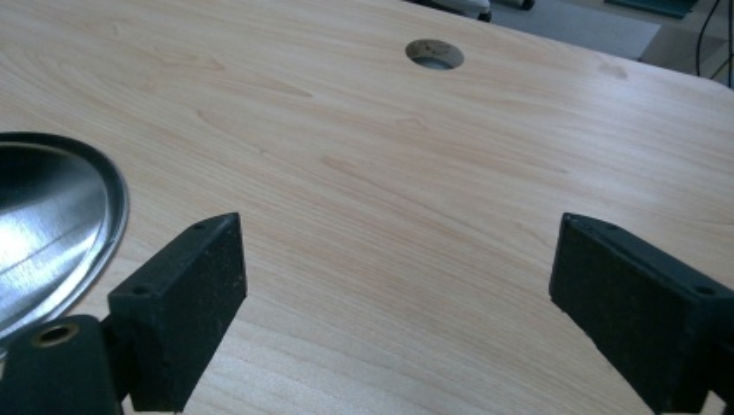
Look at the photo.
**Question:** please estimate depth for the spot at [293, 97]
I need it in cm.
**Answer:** 26 cm.

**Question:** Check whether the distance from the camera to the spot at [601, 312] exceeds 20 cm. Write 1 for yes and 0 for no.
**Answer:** 0

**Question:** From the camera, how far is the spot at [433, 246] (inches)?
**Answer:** 8 in.

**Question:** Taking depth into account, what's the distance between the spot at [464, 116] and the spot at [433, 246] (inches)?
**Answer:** 4 in.

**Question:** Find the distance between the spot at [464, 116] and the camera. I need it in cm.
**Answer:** 26 cm.

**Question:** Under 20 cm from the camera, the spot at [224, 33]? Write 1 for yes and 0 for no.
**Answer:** 0

